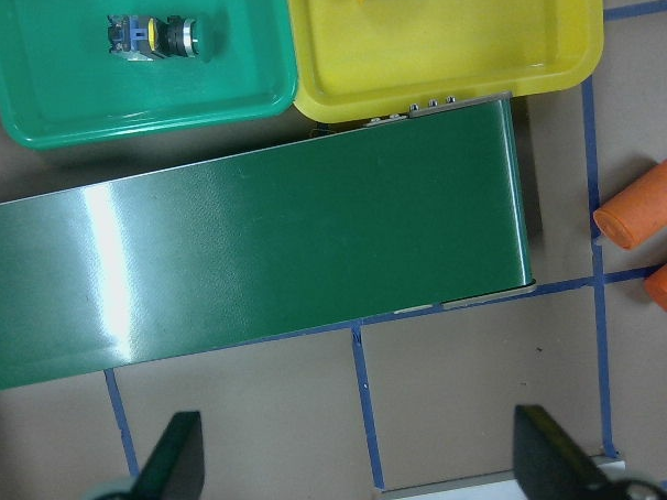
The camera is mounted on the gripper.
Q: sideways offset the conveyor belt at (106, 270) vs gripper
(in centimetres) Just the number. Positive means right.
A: -18.1
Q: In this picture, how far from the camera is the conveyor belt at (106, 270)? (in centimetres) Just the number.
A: 40.9
